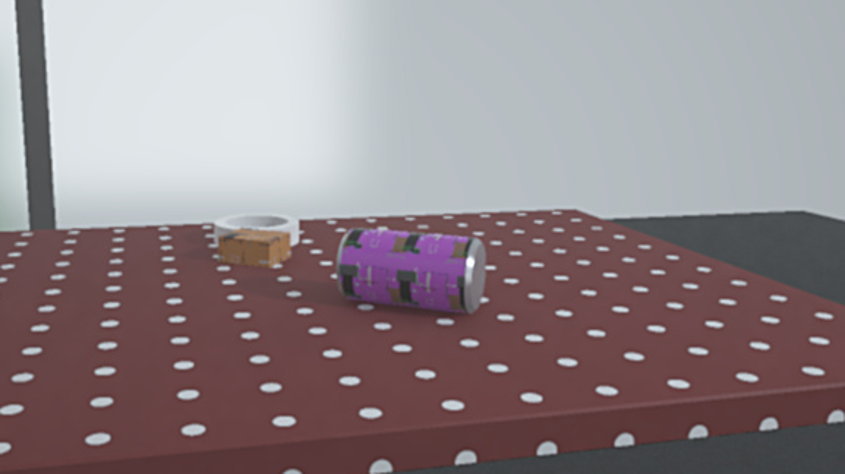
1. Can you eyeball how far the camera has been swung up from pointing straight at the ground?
About 78 degrees
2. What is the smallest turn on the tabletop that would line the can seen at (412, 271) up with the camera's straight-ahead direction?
About 74 degrees
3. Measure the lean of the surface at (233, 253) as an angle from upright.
About 0 degrees
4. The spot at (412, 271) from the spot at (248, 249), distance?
About 237 millimetres
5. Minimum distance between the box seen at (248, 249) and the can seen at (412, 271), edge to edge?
About 123 millimetres
